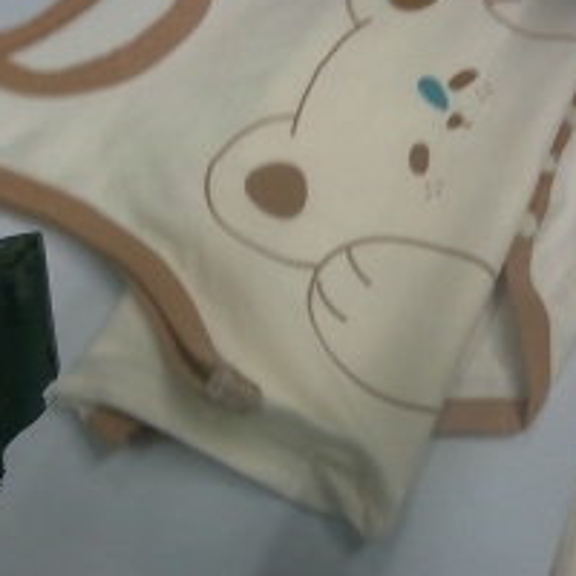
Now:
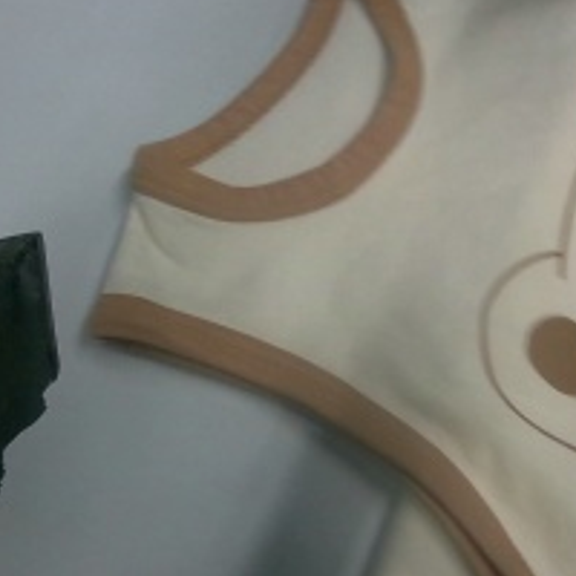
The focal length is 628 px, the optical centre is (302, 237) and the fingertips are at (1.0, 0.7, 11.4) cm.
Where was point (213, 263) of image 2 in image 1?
[6, 124]
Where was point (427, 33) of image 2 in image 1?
out of view
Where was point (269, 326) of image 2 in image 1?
[42, 168]
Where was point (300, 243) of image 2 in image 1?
[82, 111]
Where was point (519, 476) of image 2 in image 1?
[218, 273]
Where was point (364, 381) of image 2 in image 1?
[110, 207]
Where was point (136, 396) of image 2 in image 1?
out of view
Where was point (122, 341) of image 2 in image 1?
out of view
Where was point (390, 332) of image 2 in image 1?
[139, 173]
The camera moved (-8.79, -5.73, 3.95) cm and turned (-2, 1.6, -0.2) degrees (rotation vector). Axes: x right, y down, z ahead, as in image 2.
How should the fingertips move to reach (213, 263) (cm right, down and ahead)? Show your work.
Same point in image 1: (6, 124)
Lens distortion: small
Corrected for the turn = (6, 124) rotated by (2, -1.6, 0.2) degrees = (-17, 98)
Parallax in x = -17 - 213 = -230 px
Pixels from centre = -17 - 302 = -319 px
Depth = (focal length * move right - pixels from centre * move ahead) / parallax = (628 * (-8.79) - (-319) * 3.95) / (-230) = (-5520.12 - (-1260.05)) / (-230) = -4260.07 / (-230) = 18.5 cm
Right of the camera = (x - centre x) * depth / focal length = (213 - 302) * 18.5 / 628 = -2.6 cm
Down from the camera = (y - centre y) * depth / focal length = (263 - 237) * 18.5 / 628 = 0.8 cm
From the fingertips = (right, down, depth) - fingertips = (-2.6, 0.8, 18.5) - (1.0, 0.7, 11.4) = (-3.6, 0.1, 7.1) cm
Would closing now pinch that exact spot? no
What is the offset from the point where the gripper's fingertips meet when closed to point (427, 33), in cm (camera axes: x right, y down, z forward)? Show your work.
Same point in image 1: out of view, so can't triangulate
Depth: about 22.8 cm
Right of the camera = (x - centre x) * depth / focal length = (427 - 302) * 22.8 / 628 = 4.5 cm
Down from the camera = (y - centre y) * depth / focal length = (33 - 237) * 22.8 / 628 = -7.4 cm
From the fingertips = (right, down, depth) - fingertips = (4.5, -7.4, 22.8) - (1.0, 0.7, 11.4) = (3.5, -8.1, 11.4) cm
Would closing now pinch that exact spot? no
